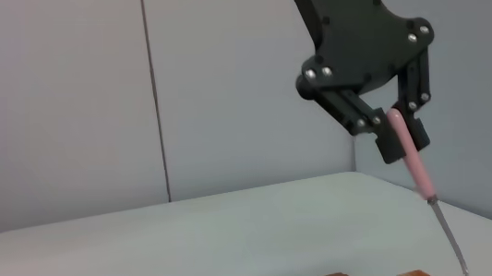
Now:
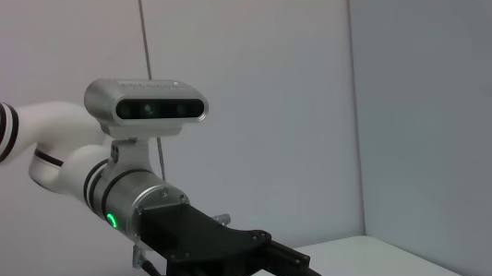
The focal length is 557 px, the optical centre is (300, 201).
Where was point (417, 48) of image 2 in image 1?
out of view
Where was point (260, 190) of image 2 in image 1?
[252, 124]
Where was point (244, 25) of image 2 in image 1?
out of view
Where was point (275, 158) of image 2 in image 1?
[267, 91]
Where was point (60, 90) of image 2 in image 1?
[52, 14]
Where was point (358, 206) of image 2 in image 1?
[348, 142]
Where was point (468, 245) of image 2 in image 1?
[455, 174]
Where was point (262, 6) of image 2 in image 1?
out of view
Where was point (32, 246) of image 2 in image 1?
[27, 172]
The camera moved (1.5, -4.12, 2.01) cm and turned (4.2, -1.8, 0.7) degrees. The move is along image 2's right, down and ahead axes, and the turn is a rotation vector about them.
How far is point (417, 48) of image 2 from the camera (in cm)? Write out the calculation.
In image 1: out of view, so can't triangulate
Depth ≈ 75.9 cm
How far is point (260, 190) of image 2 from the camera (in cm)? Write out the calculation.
In image 1: (252, 124)
Lens distortion: small
With the camera's turn undone = (252, 124) rotated by (-4.2, 1.8, -0.7) degrees = (269, 166)
Shift in y = 166 - 190 = -24 px
Pixels from centre = 166 - 201 = -35 px
Depth = (focal length * move down - pixels from centre * move ahead) / shift = (557 * (-4.12) - (-35) * 2.01) / (-24) = (-2294.84 - (-70.35)) / (-24) = -2224.49 / (-24) = 92.7 cm
